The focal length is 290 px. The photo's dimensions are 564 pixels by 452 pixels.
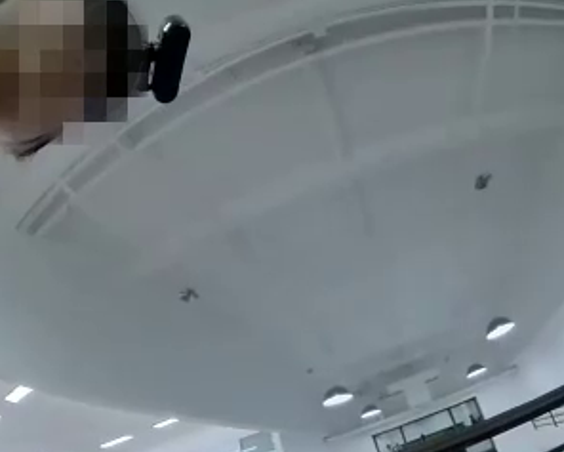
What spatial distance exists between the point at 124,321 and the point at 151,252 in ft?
3.452

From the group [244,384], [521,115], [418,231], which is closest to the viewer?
[521,115]

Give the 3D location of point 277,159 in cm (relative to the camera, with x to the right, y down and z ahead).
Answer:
(-5.6, -64.1, 300.2)

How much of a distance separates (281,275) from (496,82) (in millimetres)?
3357

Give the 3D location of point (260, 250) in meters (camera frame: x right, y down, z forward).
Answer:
(-0.266, 0.290, 3.648)

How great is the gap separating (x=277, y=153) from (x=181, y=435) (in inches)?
261.15

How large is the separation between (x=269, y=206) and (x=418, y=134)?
1.727m

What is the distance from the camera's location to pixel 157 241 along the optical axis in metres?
3.330

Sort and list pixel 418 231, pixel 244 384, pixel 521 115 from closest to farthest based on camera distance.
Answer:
pixel 521 115, pixel 418 231, pixel 244 384

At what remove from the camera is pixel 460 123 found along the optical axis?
2.811 metres

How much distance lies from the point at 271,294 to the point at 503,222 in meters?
3.685

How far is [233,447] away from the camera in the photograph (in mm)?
5404

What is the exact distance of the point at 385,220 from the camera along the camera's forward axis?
357.9 centimetres

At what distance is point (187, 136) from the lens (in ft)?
8.985

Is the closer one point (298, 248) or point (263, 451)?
point (298, 248)

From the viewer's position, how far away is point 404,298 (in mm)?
4513

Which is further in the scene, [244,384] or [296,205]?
[244,384]

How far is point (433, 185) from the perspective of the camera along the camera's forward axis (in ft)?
10.827

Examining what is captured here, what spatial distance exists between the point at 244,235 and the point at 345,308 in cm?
209.2

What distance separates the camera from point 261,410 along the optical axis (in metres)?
5.241

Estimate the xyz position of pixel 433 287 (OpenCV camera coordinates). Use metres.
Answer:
(2.561, 0.933, 4.435)

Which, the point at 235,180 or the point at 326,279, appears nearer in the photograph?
the point at 235,180

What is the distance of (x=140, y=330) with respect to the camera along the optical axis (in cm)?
376.6
